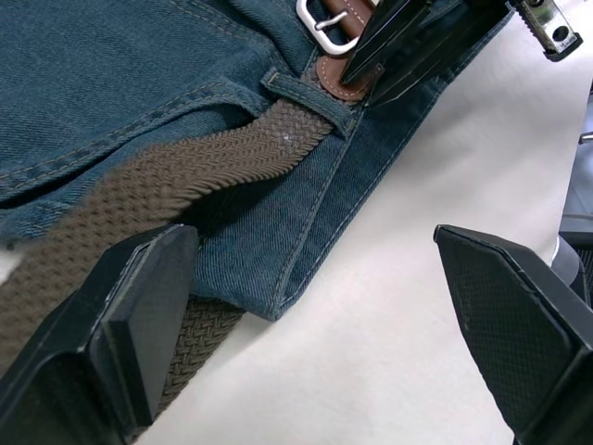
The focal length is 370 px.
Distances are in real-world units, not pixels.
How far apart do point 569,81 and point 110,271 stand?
327mm

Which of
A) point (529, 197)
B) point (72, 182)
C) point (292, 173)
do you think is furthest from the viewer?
point (529, 197)

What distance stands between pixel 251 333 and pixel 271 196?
0.201ft

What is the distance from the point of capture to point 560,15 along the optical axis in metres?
0.137

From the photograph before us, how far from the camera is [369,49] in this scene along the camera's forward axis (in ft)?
0.568

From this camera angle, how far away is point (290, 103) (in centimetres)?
17.6

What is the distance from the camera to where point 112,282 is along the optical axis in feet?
0.211

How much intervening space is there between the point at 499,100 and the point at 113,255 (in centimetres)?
25.3

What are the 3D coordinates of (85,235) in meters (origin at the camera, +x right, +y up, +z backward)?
(-0.059, -0.004, -0.103)

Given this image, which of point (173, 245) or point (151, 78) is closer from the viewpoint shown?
point (173, 245)

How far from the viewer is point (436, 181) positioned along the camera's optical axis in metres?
0.207

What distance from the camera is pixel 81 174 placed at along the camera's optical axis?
0.451 ft

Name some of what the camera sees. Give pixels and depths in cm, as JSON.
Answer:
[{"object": "silver buckle", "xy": [326, 19], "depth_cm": 19.0}]

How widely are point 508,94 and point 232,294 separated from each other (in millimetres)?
225

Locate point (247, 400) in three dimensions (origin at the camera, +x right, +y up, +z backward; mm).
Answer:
(-20, -77, -156)

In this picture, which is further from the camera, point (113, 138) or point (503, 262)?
point (113, 138)

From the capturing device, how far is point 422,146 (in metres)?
0.209

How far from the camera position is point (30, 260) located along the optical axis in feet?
0.325
